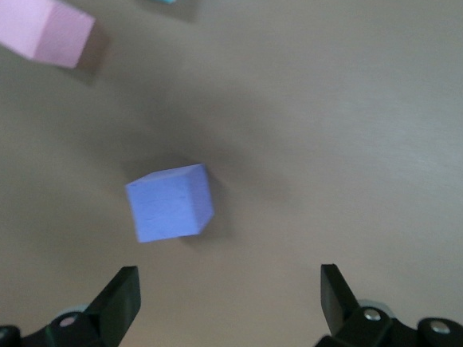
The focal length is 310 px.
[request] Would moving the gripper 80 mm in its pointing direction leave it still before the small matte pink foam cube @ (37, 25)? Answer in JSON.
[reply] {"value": true}
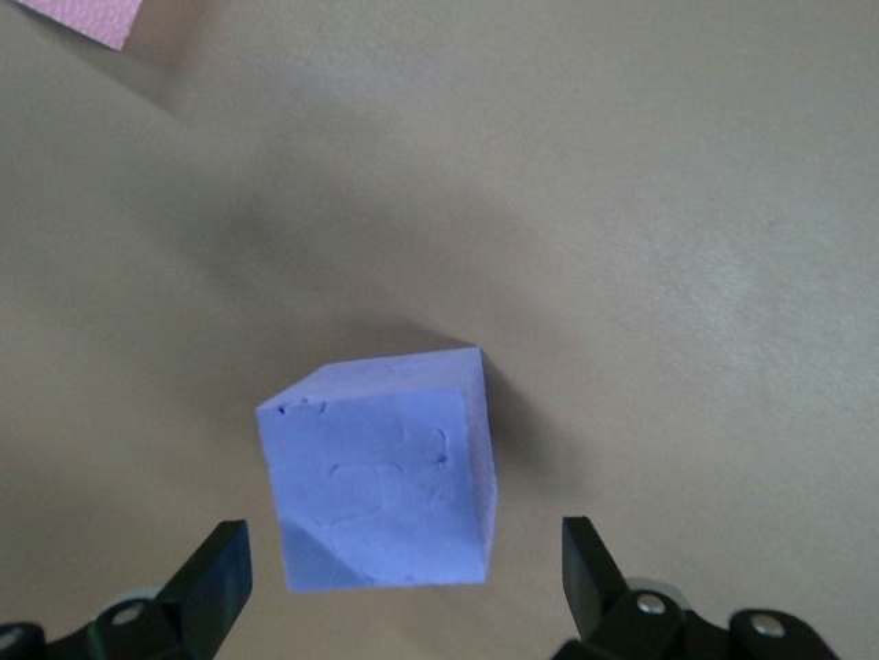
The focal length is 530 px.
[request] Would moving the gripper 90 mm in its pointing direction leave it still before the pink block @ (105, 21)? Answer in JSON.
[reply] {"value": false}
